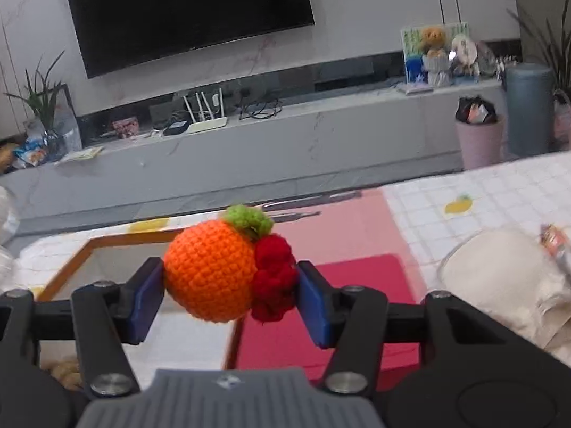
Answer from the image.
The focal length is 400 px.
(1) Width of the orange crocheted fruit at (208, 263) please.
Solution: Around 2.9 centimetres, I'd say.
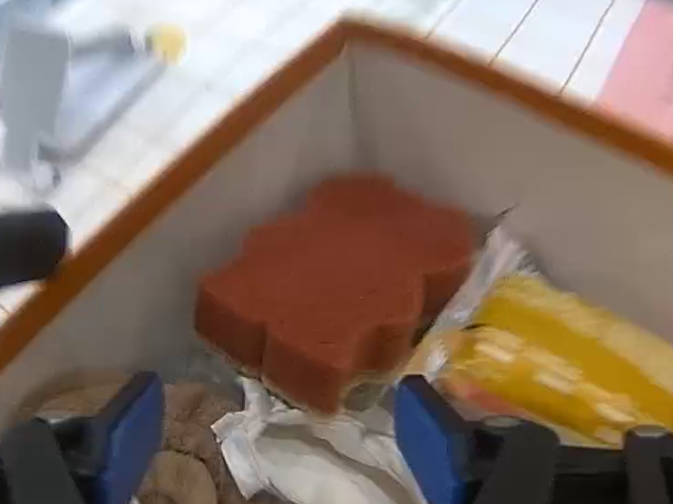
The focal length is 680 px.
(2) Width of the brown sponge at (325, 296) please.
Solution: Around 7.1 centimetres, I'd say.
